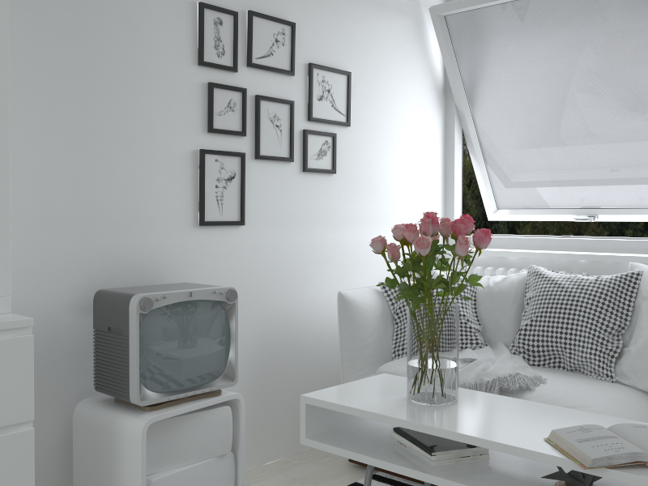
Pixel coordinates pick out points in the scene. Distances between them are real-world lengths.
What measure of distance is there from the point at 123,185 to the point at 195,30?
0.71 meters

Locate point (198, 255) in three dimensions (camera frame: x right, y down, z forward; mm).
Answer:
(-504, 50, 2868)

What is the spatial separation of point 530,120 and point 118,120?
91.4 inches

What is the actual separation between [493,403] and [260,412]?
1226mm

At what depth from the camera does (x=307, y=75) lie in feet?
10.8

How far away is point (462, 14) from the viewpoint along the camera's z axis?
384 centimetres

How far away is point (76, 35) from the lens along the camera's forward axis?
8.05ft

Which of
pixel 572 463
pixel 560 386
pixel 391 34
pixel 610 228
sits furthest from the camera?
pixel 610 228

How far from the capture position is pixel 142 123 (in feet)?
8.72

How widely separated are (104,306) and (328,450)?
2.82 feet

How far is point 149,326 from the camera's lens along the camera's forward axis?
7.44 ft

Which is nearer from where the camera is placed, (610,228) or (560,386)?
(560,386)

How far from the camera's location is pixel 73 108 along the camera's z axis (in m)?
2.45

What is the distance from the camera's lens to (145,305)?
2.21 m

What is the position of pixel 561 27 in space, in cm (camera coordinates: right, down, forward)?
(117, -107, 356)

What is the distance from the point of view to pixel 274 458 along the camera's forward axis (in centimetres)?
322

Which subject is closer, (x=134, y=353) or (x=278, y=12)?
(x=134, y=353)

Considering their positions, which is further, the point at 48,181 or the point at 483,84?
the point at 483,84

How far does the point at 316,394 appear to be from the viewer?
7.71ft

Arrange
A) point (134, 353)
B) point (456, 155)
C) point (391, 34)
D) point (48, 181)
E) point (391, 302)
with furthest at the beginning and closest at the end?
1. point (456, 155)
2. point (391, 34)
3. point (391, 302)
4. point (48, 181)
5. point (134, 353)

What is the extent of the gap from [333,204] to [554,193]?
141 centimetres

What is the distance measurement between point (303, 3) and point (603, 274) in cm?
190

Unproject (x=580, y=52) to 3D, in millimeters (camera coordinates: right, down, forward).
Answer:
(1270, -945, 3571)
